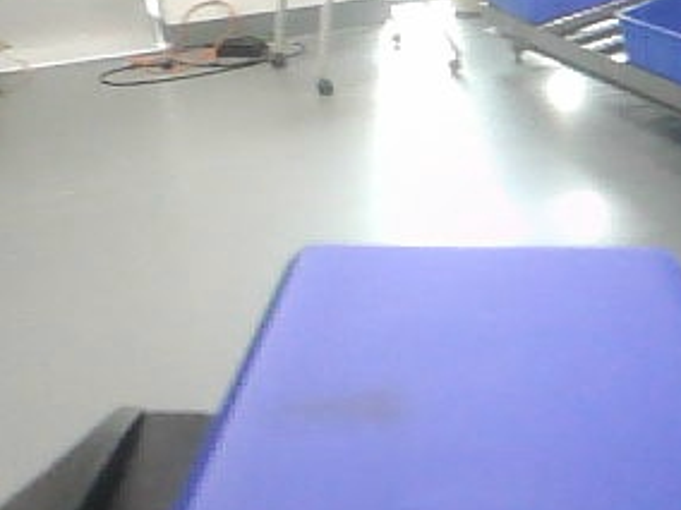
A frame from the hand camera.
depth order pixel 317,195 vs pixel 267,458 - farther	Pixel 317,195
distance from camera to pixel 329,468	0.08 meters
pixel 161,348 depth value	2.41 meters
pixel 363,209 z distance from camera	2.98 meters
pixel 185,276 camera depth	2.72 meters
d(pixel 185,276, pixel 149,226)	0.33 meters
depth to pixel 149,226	3.00 meters
